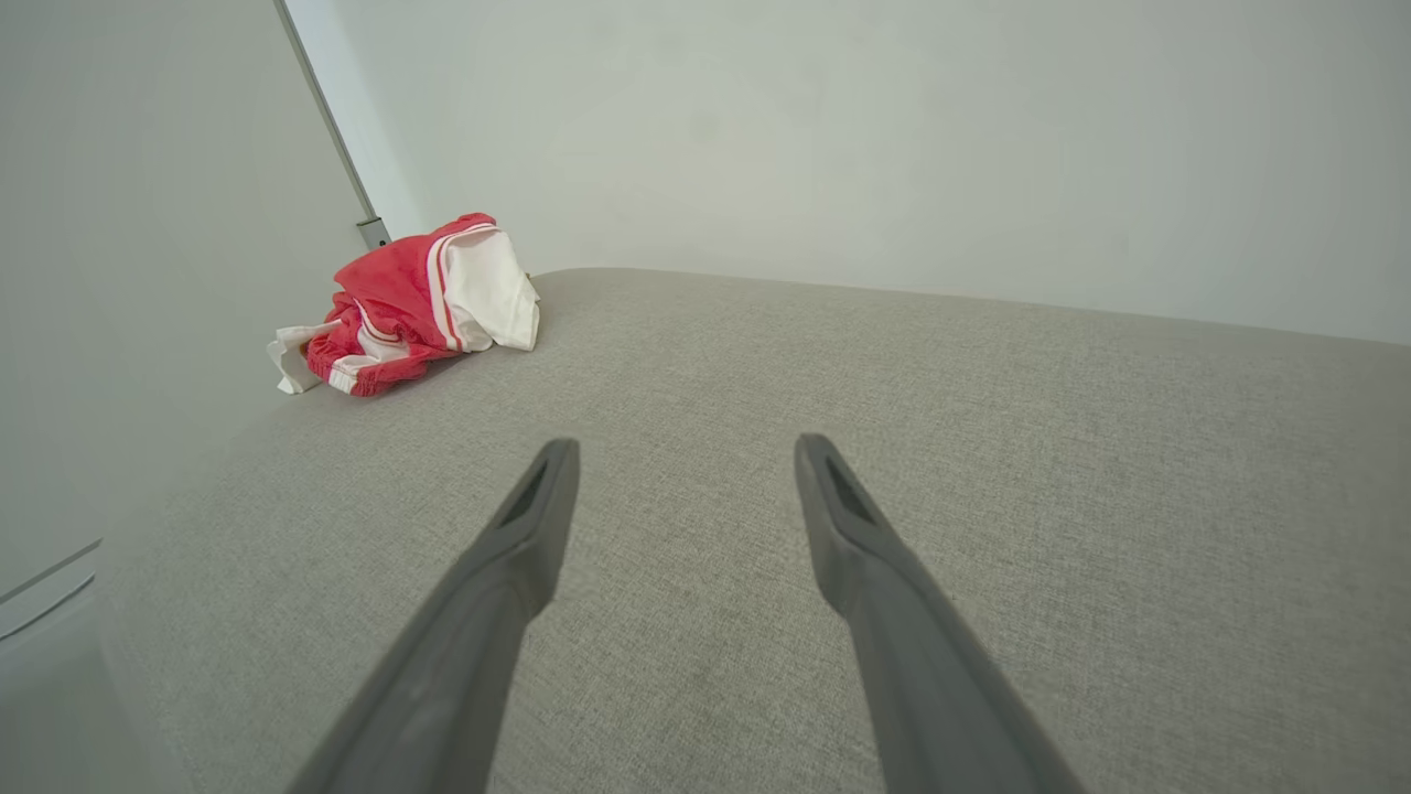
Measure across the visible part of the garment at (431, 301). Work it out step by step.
Actual size ≈ 20.6 cm
Opposite edges: (268, 348), (524, 275)
Apparent size = sqrt((524 - 268)^2 + (348 - 275)^2) = 266 px
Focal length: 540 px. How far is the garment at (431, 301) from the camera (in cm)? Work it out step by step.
Distance = focal length * actual size / apparent size = 540 * 20.6 / 266 = 41.8 cm
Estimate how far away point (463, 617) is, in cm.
7.0
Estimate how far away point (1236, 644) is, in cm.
14.8
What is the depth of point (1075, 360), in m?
0.272
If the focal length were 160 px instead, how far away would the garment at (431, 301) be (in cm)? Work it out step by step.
Distance = focal length * actual size / apparent size = 160 * 20.6 / 266 = 12.4 cm
